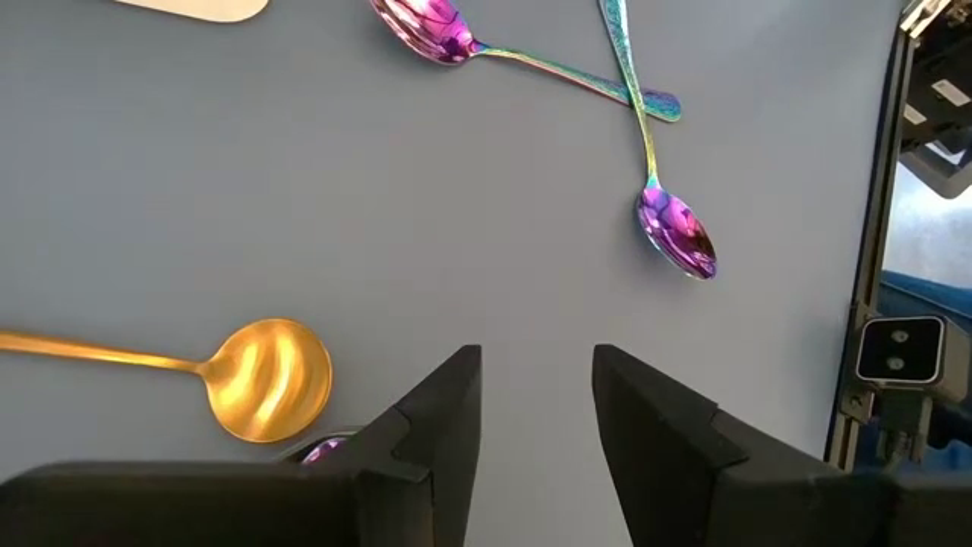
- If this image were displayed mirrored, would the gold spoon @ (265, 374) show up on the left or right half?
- right
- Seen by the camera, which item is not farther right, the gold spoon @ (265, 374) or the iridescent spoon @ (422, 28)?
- the gold spoon
